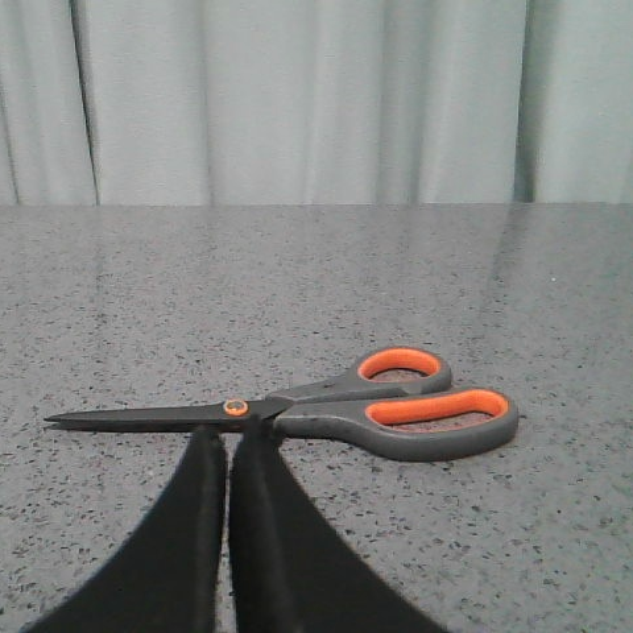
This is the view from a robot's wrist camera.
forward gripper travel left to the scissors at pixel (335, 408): 14.6 centimeters.
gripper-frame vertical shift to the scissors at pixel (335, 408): 7.4 centimeters down.
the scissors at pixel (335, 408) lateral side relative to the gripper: Right.
